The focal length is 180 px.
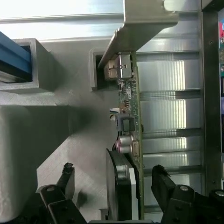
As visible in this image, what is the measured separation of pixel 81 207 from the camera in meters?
0.18

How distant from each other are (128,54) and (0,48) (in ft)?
0.23

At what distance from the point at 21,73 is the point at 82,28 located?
86mm

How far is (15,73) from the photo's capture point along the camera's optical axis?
0.12 m

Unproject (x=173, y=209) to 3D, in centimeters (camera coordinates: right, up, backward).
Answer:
(2.7, -4.3, -8.1)

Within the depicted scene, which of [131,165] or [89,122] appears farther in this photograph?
[89,122]

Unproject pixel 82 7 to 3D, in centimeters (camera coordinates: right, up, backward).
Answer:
(-2.9, 10.4, -18.1)

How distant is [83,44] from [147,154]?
0.13 meters

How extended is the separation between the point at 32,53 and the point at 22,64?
1.6cm

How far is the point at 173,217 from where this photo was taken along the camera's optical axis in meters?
0.08

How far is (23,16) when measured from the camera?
0.18 meters

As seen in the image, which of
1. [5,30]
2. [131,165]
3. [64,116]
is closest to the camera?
[131,165]

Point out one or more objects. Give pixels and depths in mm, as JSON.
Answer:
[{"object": "grey moulded plastic parts tray", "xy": [73, 98], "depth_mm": 180}, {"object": "silver metal end bracket", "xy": [143, 21], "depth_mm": 61}]

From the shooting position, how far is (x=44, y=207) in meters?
0.09

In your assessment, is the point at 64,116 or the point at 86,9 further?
the point at 86,9

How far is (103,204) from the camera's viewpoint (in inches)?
7.33

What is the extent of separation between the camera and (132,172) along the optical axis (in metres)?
0.11

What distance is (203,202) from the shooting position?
0.09 m
